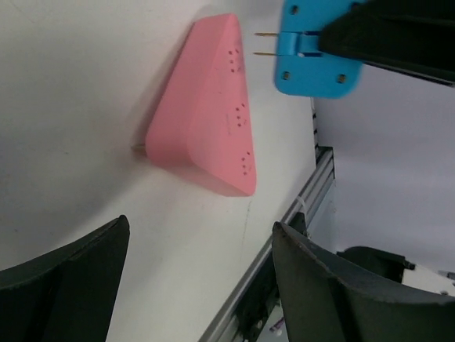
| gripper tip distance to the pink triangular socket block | 6.6 cm |
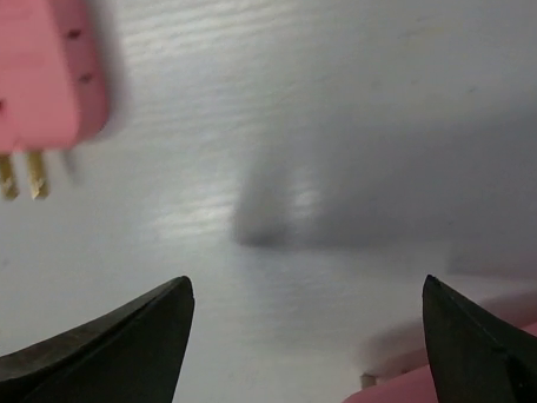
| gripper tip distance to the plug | 10.7 cm |
